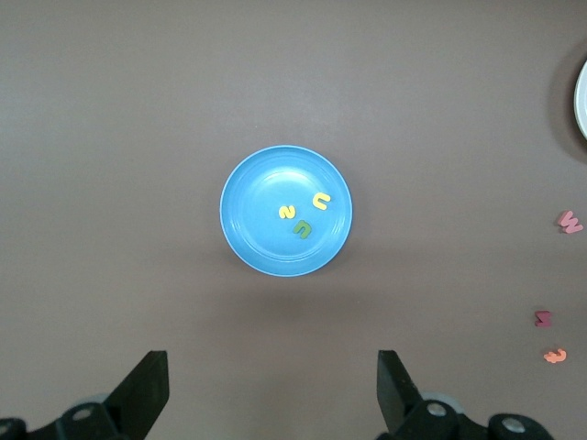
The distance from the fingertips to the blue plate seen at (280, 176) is 40.0 cm.
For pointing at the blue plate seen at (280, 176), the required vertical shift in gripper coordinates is up.
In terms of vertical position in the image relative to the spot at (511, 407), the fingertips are further up.
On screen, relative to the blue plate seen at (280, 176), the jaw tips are lower.
